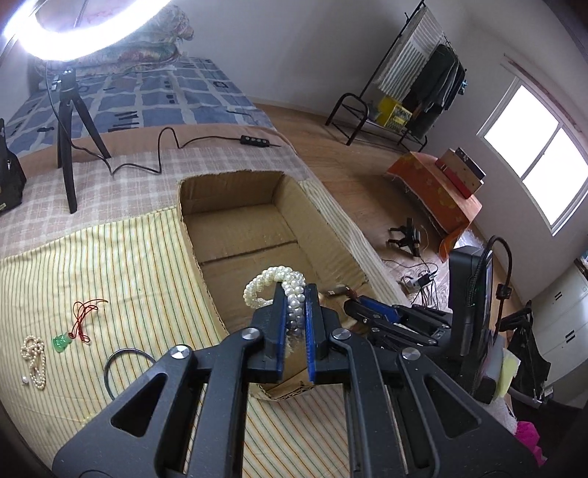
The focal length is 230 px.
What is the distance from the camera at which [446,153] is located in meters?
1.436

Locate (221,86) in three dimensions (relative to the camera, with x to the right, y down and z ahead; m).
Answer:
(-0.296, -0.584, 0.740)

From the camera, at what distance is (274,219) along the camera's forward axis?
34.3 cm

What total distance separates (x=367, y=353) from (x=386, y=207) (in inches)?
52.92

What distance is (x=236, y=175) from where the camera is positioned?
290mm

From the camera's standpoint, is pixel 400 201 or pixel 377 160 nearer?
pixel 400 201

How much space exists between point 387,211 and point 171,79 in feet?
4.236

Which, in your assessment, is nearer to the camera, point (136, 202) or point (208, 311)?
point (208, 311)

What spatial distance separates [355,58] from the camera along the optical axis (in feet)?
4.976

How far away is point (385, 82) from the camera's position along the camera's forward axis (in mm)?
1424

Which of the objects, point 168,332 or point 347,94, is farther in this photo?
point 347,94

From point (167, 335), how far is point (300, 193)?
0.251m

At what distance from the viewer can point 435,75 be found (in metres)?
1.381

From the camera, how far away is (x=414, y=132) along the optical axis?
2.015 meters

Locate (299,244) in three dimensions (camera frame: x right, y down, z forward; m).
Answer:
(0.007, 0.018, 0.334)

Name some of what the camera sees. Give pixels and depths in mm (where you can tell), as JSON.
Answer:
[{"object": "black ring bangle", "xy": [125, 362]}, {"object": "open cardboard box", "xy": [315, 236], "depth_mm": 312}, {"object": "yellow striped cloth", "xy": [92, 265]}, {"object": "pearl necklace", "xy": [274, 289]}, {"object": "small pearl strand", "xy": [34, 359]}]

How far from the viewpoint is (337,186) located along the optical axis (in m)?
1.187

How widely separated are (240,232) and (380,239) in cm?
88.5
